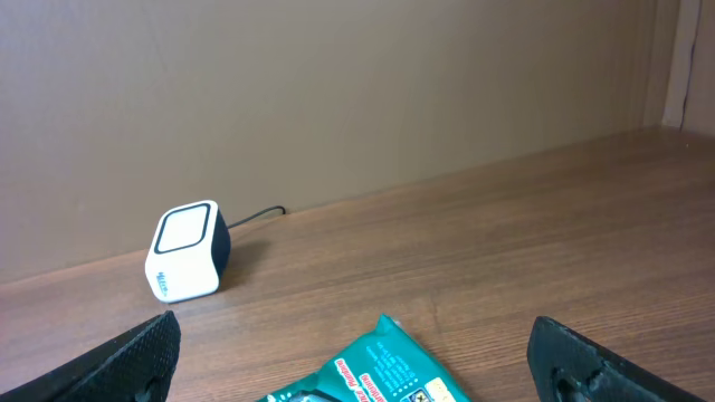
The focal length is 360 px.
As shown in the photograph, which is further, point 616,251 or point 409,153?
point 409,153

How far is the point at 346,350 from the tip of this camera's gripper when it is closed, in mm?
222

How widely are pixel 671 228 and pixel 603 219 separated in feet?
0.20

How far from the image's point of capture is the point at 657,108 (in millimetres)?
606

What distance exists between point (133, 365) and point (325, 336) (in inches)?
11.74

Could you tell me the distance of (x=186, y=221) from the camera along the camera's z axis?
504 millimetres

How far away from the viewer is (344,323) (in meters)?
0.37

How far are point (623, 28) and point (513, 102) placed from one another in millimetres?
189

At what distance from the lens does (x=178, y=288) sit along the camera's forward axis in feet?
1.51

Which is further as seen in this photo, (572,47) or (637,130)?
(637,130)

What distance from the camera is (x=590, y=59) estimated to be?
1.850 feet

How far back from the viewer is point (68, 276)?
622mm

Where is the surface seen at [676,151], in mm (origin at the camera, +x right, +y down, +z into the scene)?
(470, -71, 524)

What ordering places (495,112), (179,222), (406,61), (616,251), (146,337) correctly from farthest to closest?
(495,112), (406,61), (179,222), (616,251), (146,337)

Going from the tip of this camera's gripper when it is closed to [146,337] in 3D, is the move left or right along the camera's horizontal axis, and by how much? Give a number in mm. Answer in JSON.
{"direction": "left", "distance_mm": 46}

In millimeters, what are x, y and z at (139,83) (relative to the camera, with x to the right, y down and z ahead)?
(-320, -174, 535)

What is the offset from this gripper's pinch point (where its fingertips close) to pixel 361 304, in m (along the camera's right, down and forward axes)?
(0.008, 0.077, 0.292)

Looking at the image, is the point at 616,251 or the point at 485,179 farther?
the point at 485,179

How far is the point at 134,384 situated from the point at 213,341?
34.6 centimetres

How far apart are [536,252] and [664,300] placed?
0.11 meters

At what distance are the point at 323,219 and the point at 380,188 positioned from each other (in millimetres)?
118

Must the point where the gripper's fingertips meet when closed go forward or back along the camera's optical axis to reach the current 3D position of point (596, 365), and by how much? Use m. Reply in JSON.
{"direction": "back", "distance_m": 0.025}

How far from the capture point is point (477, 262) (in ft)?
1.32

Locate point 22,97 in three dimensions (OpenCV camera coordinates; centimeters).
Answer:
(-49.1, -15.1, 53.3)

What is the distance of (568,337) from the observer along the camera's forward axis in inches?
3.11

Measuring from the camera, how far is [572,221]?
1.409 ft

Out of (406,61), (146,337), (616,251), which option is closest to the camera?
(146,337)
